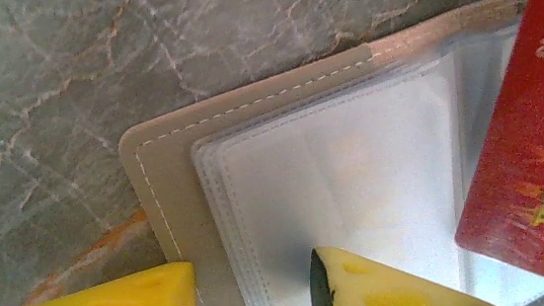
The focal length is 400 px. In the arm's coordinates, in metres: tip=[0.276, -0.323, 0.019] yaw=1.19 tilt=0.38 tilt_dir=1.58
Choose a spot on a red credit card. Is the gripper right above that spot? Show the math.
Red credit card: pixel (518, 221)
Spot straight below the gripper: (251, 269)
Error right in the picture ≈ 0.054 m
Error up in the picture ≈ 0.013 m
Picture right, in the arm's axes = (cos(yaw), sin(yaw)) = (cos(1.19), sin(1.19)) = (0.372, 0.928)
Picture up, in the arm's axes = (-sin(yaw), cos(yaw)) = (-0.928, 0.372)
Move = error right × picture right + error up × picture up = 0.054 × (0.372, 0.928) + 0.013 × (-0.928, 0.372) = (0.008, 0.055) m
New position = tip + move = (0.276, -0.323) + (0.008, 0.055) = (0.284, -0.268) m
Length of the move = √(0.008² + 0.055²) = 0.056 m
Lined up (within 0.02 m)? 0.056 ≥ 0.02, so no
